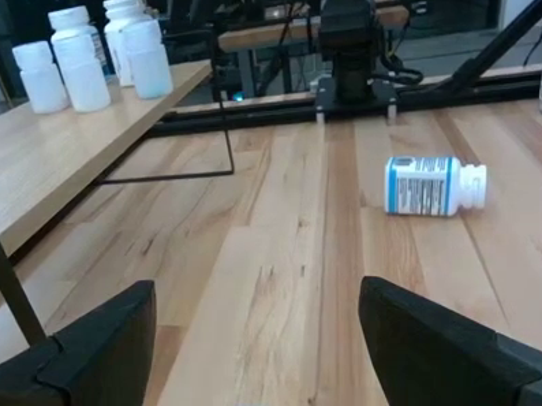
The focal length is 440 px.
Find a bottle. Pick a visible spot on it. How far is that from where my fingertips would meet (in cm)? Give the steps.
Where the fingertips would meet: at (257, 299), depth ~ 11.0 cm
Bottle: at (434, 185), depth ~ 39.3 cm
Forward = object depth - fingertip depth = 39.3 - 11.0 = 28.3 cm
Right of the fingertips ~ 18.5 cm
Down from the fingertips ~ -5.2 cm
Total distance = sqrt(forward**2 + right**2 + down**2) = sqrt(28.3**2 + 18.5**2 + (-5.2)**2) = 34.2 cm
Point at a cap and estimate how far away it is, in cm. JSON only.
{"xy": [67, 18], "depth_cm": 38.2}
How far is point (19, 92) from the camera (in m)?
3.653
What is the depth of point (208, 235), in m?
0.461
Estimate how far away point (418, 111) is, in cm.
66.2
